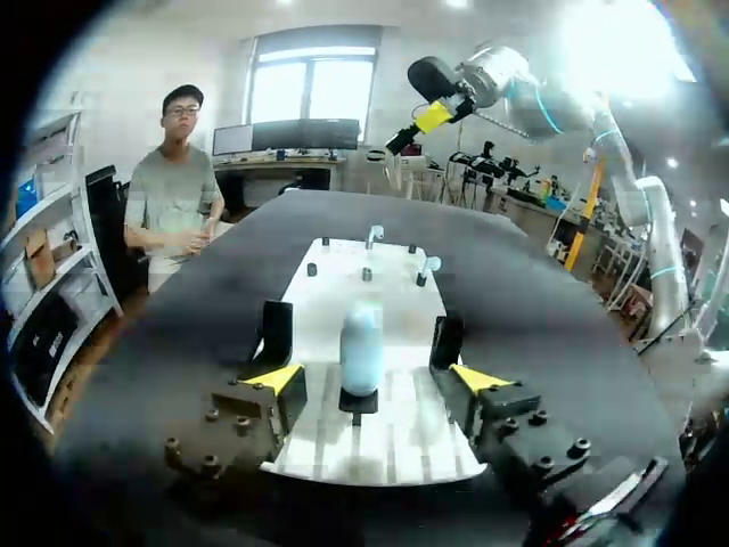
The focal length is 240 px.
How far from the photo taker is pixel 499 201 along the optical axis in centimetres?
152.0

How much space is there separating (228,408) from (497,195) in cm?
188.4

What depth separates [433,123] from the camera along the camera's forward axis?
223mm

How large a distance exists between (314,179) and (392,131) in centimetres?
107.0

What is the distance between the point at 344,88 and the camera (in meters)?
2.067

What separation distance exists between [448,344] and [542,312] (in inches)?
7.29

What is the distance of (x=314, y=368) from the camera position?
154 mm

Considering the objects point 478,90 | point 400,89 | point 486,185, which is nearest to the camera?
point 478,90

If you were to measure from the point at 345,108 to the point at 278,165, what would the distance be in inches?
45.12

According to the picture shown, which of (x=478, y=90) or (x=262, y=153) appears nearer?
(x=478, y=90)

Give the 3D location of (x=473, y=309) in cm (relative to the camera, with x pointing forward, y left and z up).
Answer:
(24.2, -10.6, -3.3)

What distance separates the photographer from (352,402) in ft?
0.371

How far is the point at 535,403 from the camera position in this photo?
0.200 ft

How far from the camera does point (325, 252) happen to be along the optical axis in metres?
0.309

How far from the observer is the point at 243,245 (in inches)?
12.47

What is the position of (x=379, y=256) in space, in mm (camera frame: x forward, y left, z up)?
(312, -6, 28)

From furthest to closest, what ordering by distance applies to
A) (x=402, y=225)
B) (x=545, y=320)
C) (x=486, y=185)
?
(x=486, y=185)
(x=402, y=225)
(x=545, y=320)

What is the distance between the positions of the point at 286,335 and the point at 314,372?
0.031 m

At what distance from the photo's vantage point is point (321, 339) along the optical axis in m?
0.179

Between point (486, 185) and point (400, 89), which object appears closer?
point (486, 185)

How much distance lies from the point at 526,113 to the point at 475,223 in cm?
30.4

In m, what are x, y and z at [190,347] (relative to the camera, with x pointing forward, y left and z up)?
(0.152, 0.156, -0.058)

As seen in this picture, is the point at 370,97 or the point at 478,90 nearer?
the point at 478,90
